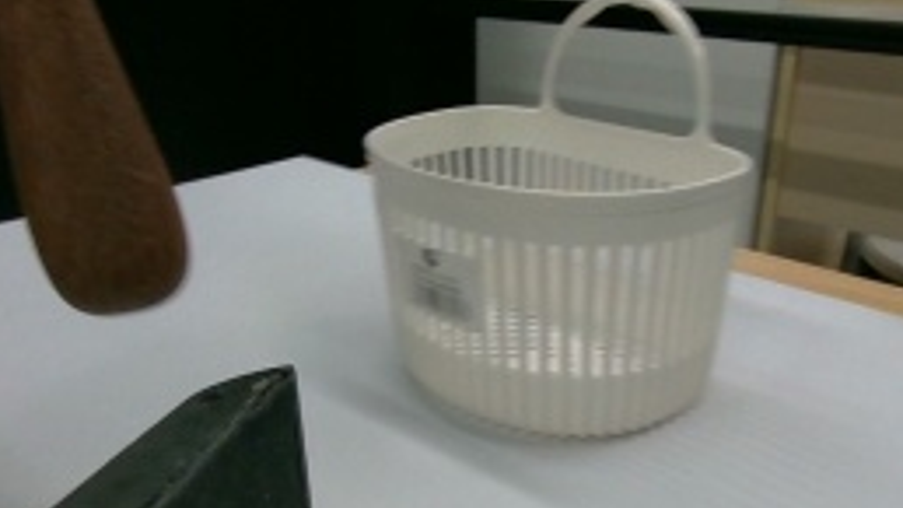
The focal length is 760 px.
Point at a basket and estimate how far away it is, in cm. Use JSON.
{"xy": [565, 218], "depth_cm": 25.0}
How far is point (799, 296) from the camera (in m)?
0.436
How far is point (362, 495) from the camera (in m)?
0.267
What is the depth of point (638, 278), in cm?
26.7
